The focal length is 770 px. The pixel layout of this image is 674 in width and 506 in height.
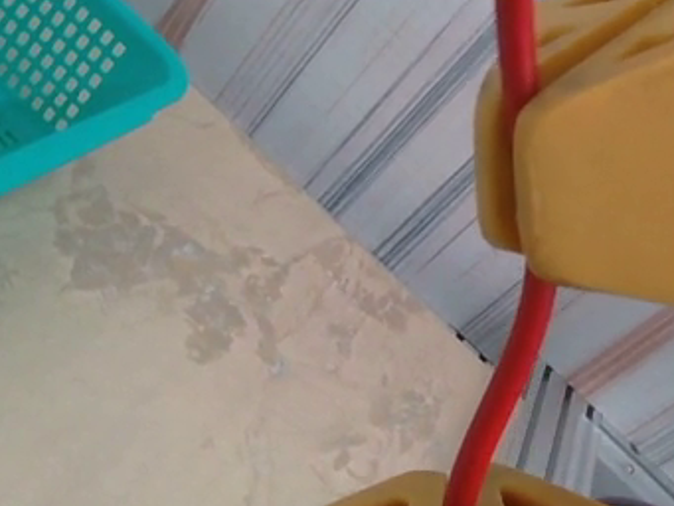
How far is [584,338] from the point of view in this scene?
72.4 cm

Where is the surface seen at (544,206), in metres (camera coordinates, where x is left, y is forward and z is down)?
(-0.018, 0.064, -0.004)

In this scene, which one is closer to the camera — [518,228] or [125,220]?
[518,228]

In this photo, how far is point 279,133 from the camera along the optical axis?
755mm

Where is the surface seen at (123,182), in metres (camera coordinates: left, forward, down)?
(0.149, 0.567, -0.050)

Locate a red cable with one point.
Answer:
[514,48]

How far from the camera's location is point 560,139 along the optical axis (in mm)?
62

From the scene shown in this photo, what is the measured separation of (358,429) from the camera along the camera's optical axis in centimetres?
55.5

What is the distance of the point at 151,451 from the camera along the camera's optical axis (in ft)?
1.490

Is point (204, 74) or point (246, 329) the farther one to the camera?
point (204, 74)

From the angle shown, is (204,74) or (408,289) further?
(204,74)

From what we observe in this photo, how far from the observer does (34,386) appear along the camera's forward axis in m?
0.439

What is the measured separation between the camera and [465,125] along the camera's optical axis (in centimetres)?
67.7

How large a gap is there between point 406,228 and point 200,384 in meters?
0.305

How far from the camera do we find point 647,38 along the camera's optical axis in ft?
0.213

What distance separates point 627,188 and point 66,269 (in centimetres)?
47.2

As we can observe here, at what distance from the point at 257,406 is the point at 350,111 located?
0.311m

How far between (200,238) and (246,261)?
0.124 feet
